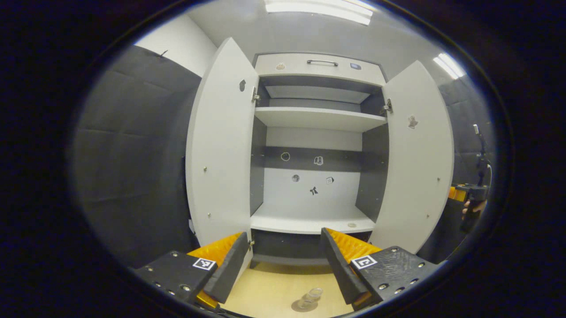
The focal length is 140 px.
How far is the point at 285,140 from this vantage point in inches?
28.02

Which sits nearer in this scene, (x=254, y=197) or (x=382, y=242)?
(x=382, y=242)

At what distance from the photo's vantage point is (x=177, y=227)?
69.5cm

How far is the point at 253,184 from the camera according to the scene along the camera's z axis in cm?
55.0

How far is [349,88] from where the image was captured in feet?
1.553

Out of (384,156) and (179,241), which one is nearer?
(384,156)

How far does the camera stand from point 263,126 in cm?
64.0

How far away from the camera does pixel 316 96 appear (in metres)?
0.631

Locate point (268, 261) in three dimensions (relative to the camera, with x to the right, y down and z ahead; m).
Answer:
(-0.058, 0.489, 0.458)

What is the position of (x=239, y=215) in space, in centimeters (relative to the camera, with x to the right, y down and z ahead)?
(-12.5, 18.1, 37.2)

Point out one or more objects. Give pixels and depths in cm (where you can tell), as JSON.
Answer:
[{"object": "round grey coaster", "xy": [306, 308]}, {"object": "wooden worktop", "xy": [274, 287]}, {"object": "open cabinet", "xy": [316, 132], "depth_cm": 68.9}]

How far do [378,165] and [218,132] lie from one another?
57.1 cm

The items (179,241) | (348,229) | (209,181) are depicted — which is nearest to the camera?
(209,181)

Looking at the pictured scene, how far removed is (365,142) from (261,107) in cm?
52.4

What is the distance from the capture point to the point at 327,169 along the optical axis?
0.689 m

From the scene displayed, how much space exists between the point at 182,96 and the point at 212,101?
1004 millimetres

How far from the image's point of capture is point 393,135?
36.5cm

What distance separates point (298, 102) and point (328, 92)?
0.593 feet
